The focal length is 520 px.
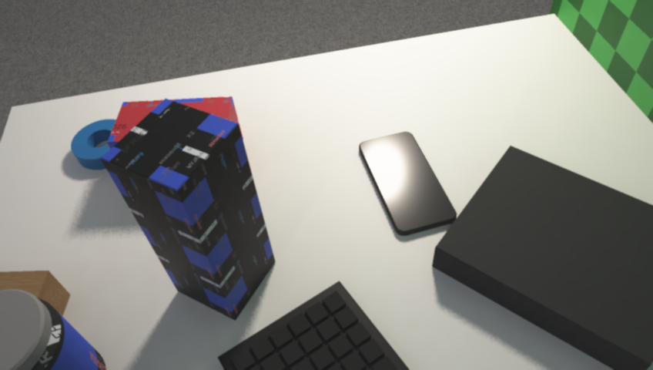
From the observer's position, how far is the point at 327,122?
2.153 feet

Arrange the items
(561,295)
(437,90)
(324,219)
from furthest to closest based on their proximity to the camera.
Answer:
(437,90) > (324,219) > (561,295)

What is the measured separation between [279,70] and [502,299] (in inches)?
17.22

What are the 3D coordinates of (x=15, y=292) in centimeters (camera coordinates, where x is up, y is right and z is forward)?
(-8.1, -23.5, 39.0)

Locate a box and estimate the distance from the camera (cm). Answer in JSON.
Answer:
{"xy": [195, 203], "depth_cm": 36.6}

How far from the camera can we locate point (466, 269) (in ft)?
1.560

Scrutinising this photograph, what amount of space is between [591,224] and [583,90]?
24.9 cm

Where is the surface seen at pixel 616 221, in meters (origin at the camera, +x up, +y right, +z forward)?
(-0.035, 0.274, 0.488)

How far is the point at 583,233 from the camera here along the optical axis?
19.00 inches

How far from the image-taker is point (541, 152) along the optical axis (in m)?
0.599

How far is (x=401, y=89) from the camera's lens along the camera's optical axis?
2.262 ft

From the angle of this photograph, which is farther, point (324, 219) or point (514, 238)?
point (324, 219)

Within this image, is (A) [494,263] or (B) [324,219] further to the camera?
(B) [324,219]

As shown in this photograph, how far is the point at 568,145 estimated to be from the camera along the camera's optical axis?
0.603m

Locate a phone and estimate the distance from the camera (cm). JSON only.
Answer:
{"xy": [406, 183], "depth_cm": 57.2}

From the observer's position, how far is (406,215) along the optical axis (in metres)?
0.544

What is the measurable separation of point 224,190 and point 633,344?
0.345 meters

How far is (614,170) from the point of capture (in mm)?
574

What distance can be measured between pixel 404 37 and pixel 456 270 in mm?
1582
